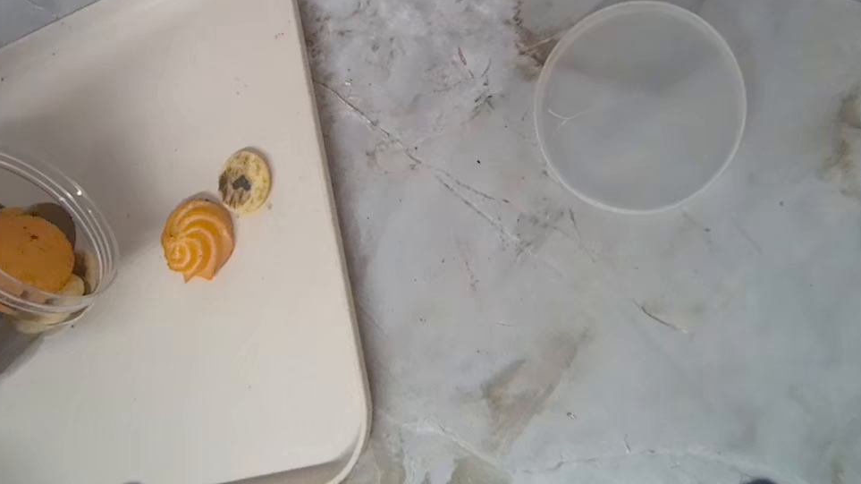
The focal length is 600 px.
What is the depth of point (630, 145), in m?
0.259
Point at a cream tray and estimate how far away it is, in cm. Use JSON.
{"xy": [157, 384], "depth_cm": 32.2}
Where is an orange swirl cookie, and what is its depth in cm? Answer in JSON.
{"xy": [202, 241], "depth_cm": 31.0}
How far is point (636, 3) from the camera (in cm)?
26.3
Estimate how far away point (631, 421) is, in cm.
24.9
